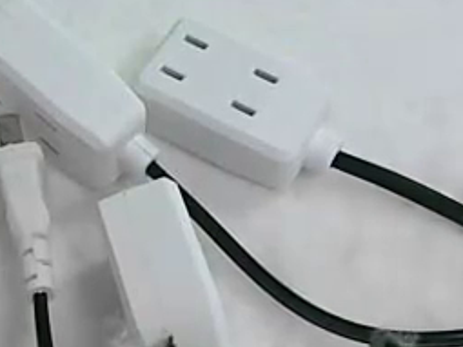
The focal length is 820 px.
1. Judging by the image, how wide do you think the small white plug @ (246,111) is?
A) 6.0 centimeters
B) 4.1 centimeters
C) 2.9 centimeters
C
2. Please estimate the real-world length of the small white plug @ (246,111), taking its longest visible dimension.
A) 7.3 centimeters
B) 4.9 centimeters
B
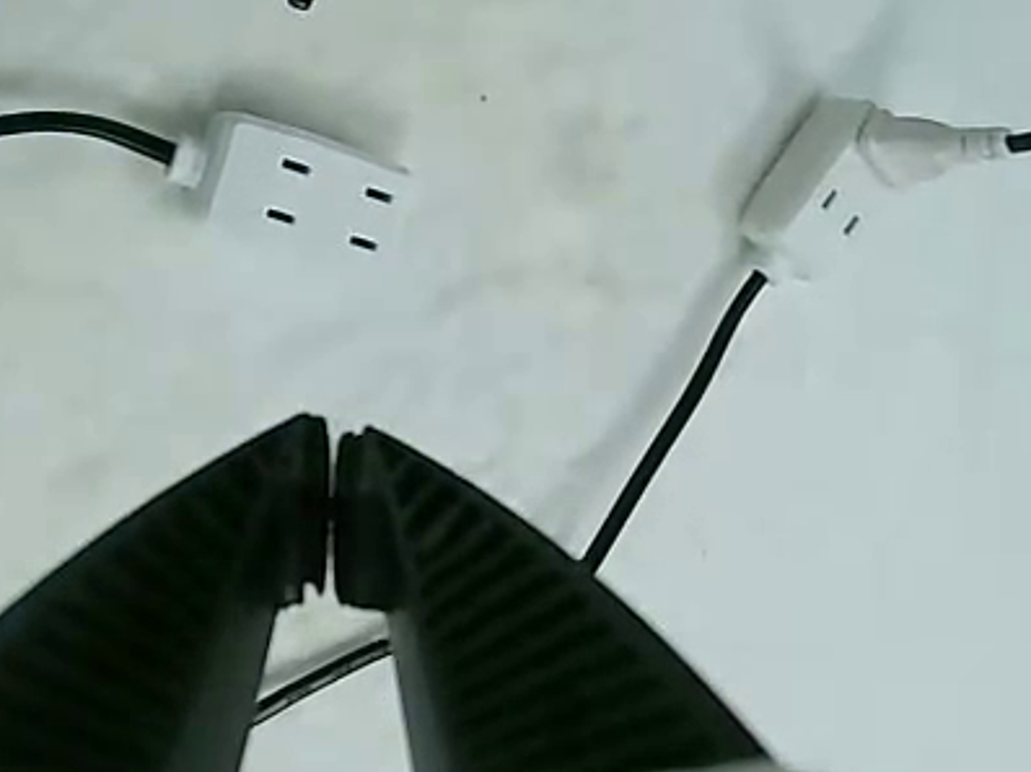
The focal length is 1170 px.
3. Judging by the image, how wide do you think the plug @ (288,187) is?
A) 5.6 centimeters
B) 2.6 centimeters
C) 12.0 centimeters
B
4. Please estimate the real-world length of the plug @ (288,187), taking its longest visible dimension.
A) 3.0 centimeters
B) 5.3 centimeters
B
